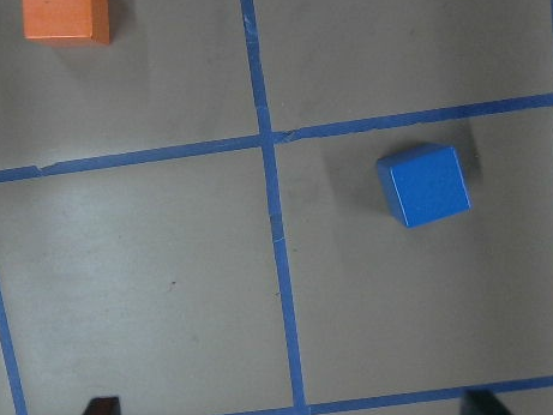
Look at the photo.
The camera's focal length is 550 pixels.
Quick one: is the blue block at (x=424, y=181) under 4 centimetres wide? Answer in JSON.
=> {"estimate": false}
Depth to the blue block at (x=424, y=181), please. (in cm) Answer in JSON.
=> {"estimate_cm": 40.5}
